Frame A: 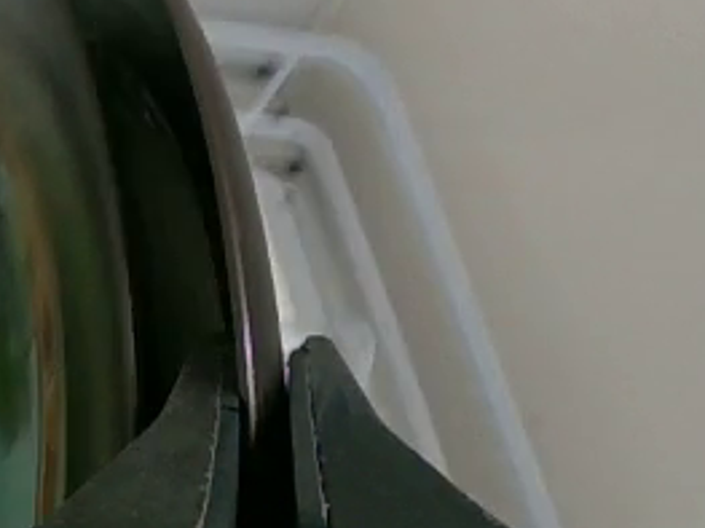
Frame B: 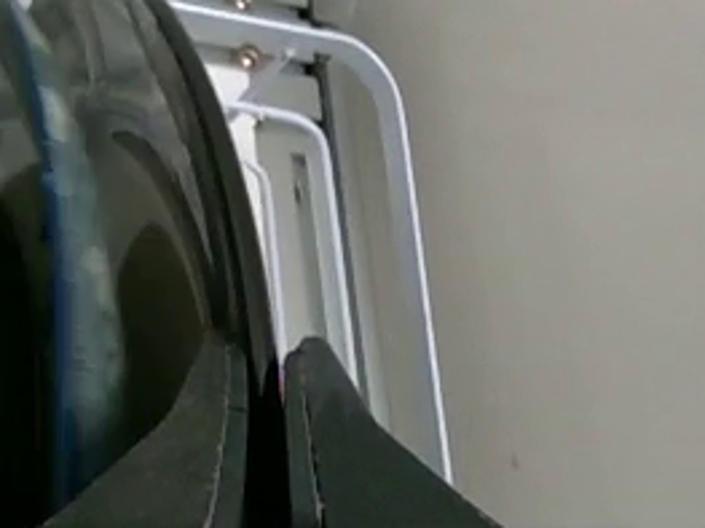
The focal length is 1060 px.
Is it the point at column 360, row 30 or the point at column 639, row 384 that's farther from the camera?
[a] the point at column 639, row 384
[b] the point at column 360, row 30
[b]

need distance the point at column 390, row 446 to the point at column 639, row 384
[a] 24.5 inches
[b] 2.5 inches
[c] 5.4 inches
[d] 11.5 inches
[d]

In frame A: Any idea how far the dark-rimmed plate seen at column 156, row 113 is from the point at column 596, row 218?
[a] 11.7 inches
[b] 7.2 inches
[a]

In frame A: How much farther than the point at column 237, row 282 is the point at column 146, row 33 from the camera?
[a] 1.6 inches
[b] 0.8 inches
[a]

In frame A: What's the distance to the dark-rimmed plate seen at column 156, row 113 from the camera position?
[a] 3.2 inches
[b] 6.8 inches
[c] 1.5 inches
[b]

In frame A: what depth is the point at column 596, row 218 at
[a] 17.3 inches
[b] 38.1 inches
[a]

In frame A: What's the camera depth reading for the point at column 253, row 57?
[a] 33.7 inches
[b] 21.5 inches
[b]

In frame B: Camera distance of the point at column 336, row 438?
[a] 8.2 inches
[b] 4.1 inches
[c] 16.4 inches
[b]

